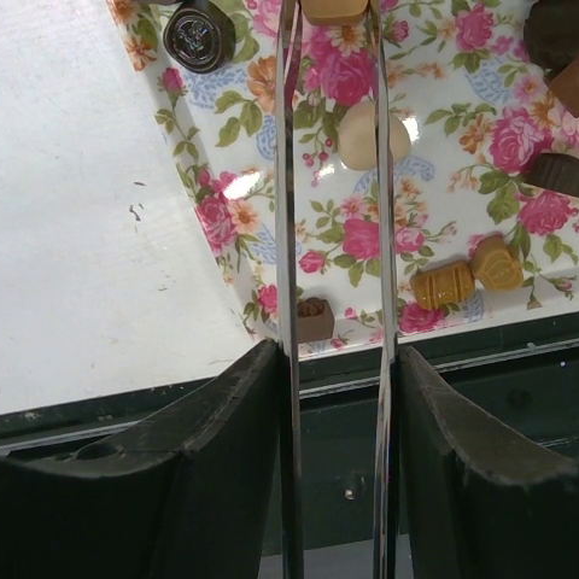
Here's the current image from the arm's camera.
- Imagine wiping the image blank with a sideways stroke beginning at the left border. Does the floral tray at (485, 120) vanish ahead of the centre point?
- No.
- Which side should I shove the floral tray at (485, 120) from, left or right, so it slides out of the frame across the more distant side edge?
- Right.
